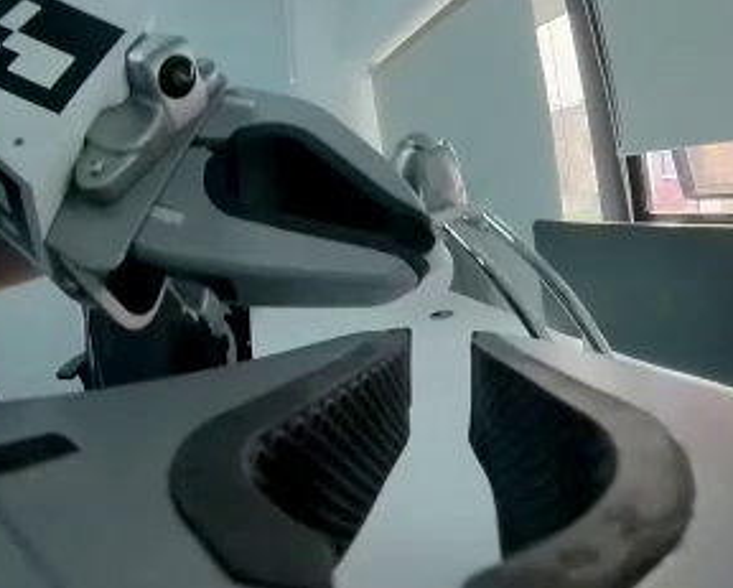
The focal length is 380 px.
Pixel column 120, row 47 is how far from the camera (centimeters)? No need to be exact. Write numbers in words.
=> twelve centimetres
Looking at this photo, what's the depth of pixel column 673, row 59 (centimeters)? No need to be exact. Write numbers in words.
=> fifty-one centimetres
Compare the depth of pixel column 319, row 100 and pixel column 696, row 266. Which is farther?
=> pixel column 319, row 100
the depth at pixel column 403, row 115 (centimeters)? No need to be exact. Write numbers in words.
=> one hundred fifty-nine centimetres
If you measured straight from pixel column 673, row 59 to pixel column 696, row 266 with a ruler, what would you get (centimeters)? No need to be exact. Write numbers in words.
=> forty-six centimetres
